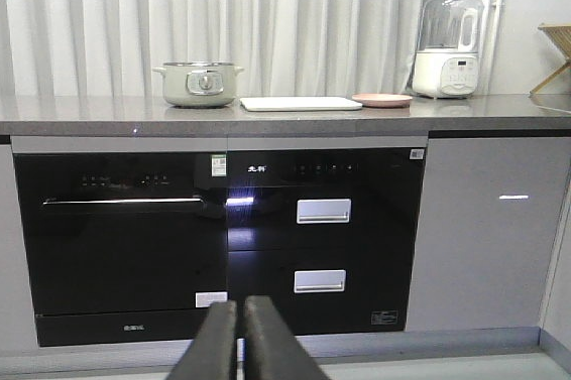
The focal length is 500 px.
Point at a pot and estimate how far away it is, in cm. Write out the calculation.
Pixel: (193, 84)
Edges: (198, 62), (198, 107)
Span in pixels = 107 - 62 = 45 px
Real span ≈ 13.6 cm
Distance = focal length * real span / span in pixels = 500 * 13.6 / 45 = 151.1 cm
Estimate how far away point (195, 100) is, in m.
1.592
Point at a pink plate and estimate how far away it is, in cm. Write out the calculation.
Pixel: (387, 101)
Edges: (356, 100), (410, 100)
Span in pixels = 410 - 356 = 54 px
Real span ≈ 17.0 cm
Distance = focal length * real span / span in pixels = 500 * 17.0 / 54 = 157.4 cm
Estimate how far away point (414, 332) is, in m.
1.704
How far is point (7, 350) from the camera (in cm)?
158.1
